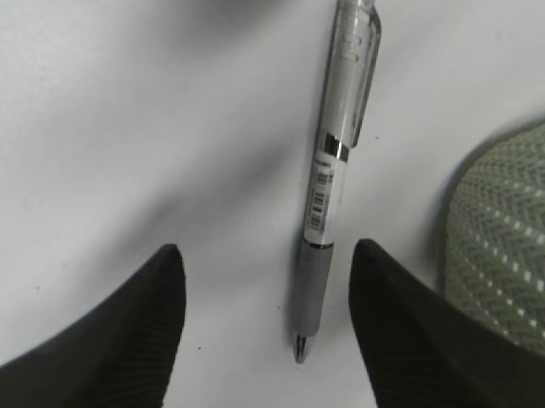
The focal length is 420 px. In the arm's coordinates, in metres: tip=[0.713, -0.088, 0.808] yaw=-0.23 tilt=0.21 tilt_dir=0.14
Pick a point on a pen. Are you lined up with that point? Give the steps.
Pen: at (336, 171)
Where the gripper would land: (252, 232)
Offset right in the picture: about 0.029 m
Offset up in the picture: about 0.022 m
Picture right, in the arm's axes = (cos(yaw), sin(yaw)) = (cos(-0.23), sin(-0.23)) = (0.974, -0.228)
Picture up, in the arm's axes = (-sin(yaw), cos(yaw)) = (0.228, 0.974)
Move = offset right * picture right + offset up * picture up = 0.029 * (0.974, -0.228) + 0.022 * (0.228, 0.974) = (0.033, 0.015) m
New position = tip + move = (0.713, -0.088) + (0.033, 0.015) = (0.746, -0.073) m
Distance to move = sqrt(0.033^2 + 0.015^2) = 0.036 m
Lined up (within 0.02 m)? 0.036 >= 0.02, so no
